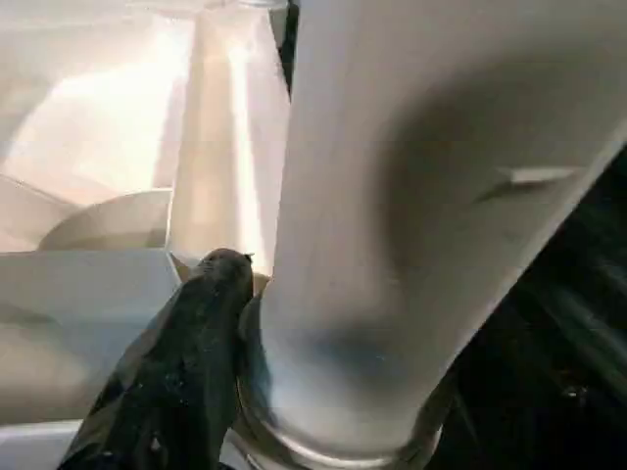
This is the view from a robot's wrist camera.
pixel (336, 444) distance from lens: 0.08 m
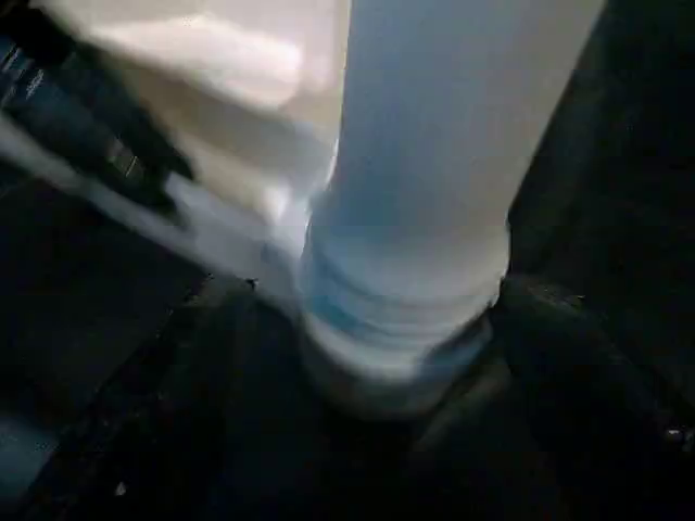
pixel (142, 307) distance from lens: 0.15 m
